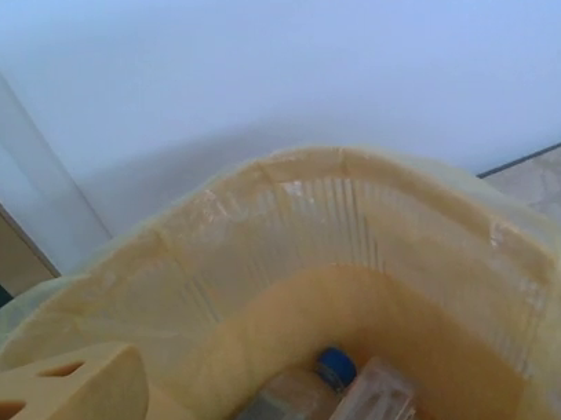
Operator: Advance the TCP 10 centimetres along its approach direction: would it remain short of the bag-lined yellow bin at column 363, row 251? True or false?
Robot: True
Operator: how far sideways is the bag-lined yellow bin at column 363, row 251 from the tool tip
Robot: 0.4 centimetres to the right
